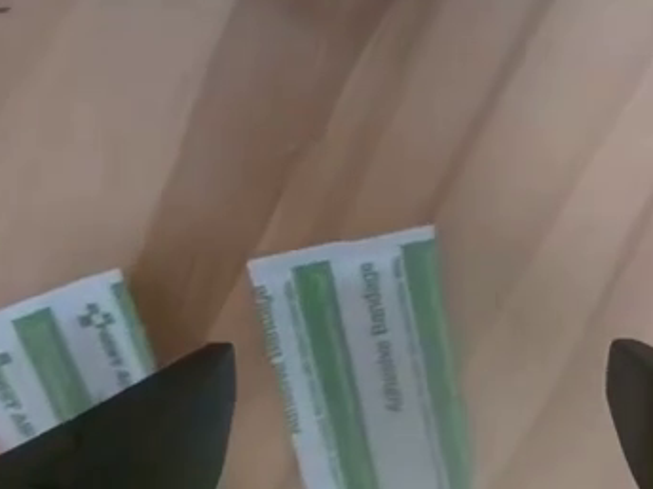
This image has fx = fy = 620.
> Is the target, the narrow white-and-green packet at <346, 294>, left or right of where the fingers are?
Left
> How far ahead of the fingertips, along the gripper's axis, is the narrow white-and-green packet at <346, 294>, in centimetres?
0.9 cm
